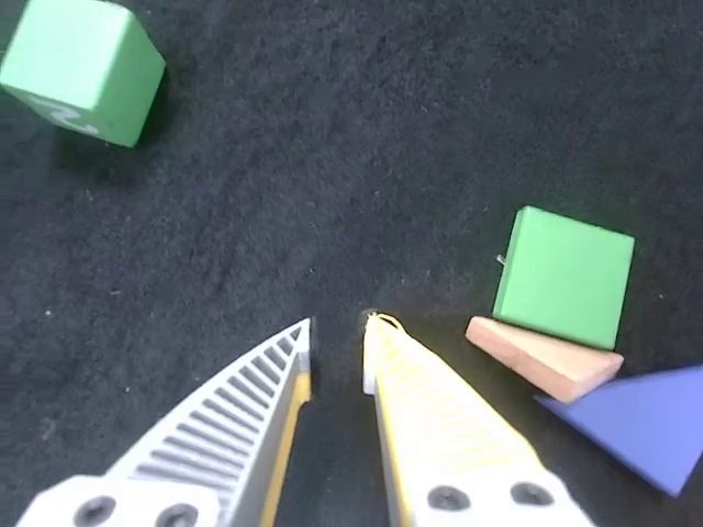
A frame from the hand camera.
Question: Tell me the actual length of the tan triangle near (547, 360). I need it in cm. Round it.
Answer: 4 centimeters

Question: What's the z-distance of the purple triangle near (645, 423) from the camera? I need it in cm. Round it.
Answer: 14 centimeters

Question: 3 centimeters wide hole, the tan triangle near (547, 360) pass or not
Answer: yes

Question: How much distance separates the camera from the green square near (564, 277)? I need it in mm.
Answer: 144 millimeters

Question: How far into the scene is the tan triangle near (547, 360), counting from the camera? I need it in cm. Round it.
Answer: 14 centimeters

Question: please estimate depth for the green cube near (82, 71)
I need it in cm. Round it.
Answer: 13 centimeters

